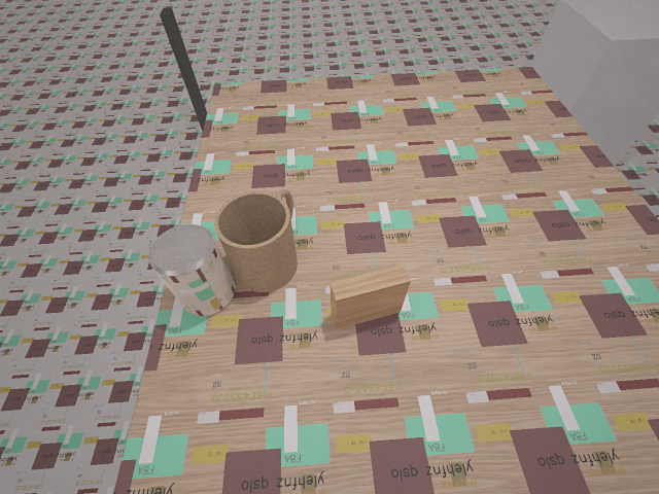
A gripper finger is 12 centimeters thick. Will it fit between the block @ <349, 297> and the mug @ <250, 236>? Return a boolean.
false

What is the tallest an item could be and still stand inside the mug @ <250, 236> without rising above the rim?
10 centimeters

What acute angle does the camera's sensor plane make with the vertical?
54 degrees

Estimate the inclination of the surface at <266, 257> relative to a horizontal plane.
89 degrees

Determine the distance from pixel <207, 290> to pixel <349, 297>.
17 centimeters

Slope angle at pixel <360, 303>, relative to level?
90 degrees

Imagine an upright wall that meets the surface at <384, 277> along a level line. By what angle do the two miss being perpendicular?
0 degrees

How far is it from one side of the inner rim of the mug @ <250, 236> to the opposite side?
8 centimeters

